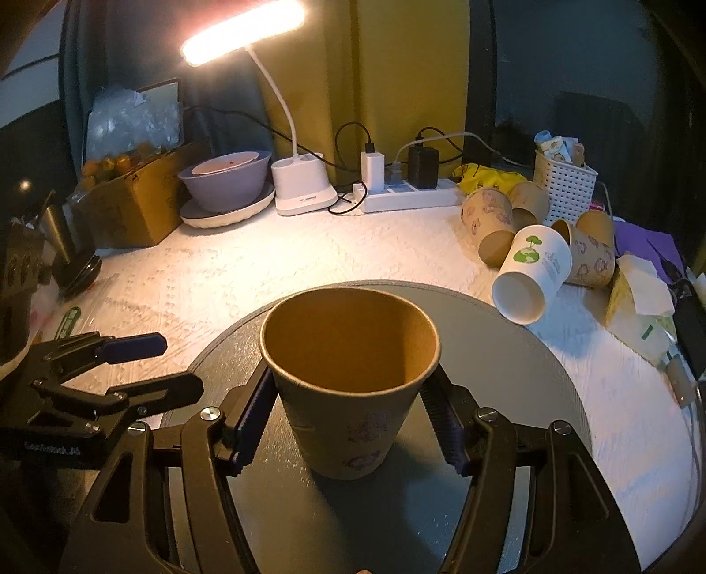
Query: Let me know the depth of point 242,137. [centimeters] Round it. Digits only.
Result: 43
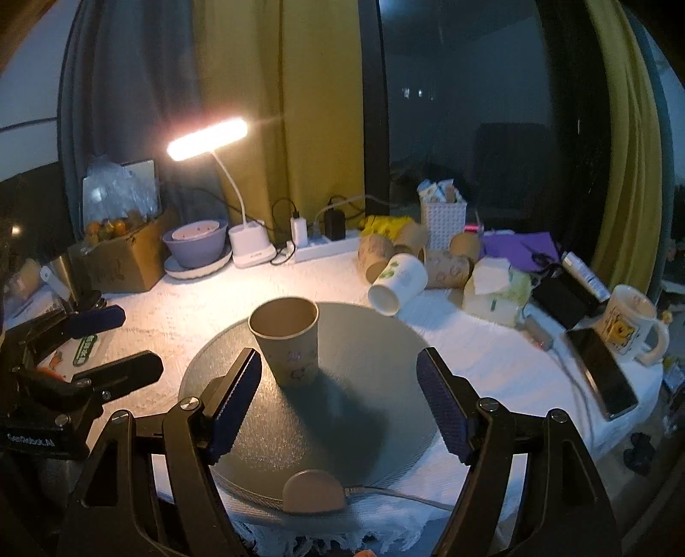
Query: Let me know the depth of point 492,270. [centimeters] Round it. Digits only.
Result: 35
